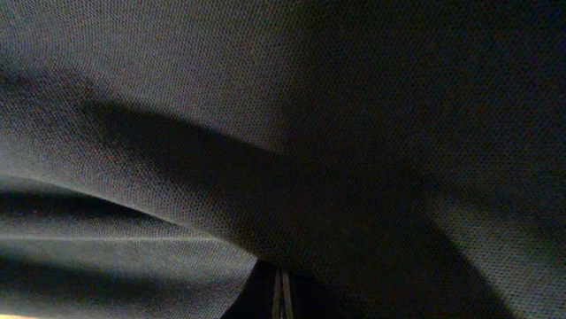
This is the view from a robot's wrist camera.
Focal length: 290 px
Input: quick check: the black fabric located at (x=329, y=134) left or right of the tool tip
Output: Right.
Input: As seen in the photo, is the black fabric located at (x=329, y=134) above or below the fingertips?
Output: Above.
